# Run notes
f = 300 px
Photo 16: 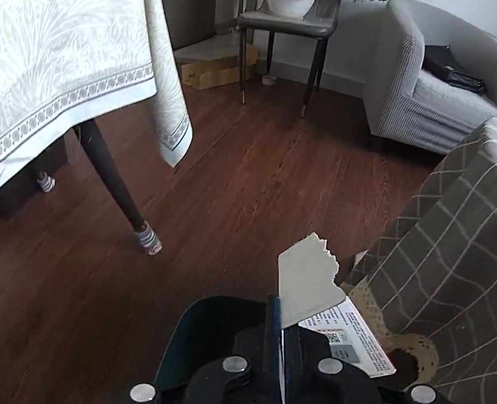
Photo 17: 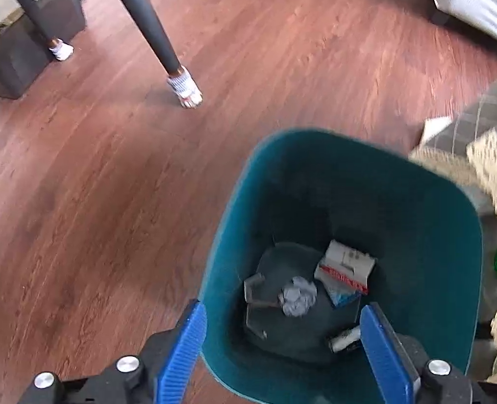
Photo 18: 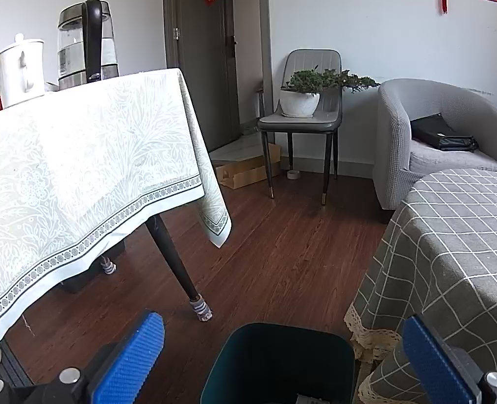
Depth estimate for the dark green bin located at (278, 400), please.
23.4 inches
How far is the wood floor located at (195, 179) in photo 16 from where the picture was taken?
37.9 inches
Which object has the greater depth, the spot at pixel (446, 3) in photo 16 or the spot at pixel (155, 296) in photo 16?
the spot at pixel (446, 3) in photo 16
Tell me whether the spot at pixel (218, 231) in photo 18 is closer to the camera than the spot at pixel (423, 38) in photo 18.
yes
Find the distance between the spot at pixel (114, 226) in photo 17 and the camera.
20.5 inches
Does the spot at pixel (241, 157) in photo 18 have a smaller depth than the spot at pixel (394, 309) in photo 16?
no
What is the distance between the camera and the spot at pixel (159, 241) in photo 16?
29.4 inches
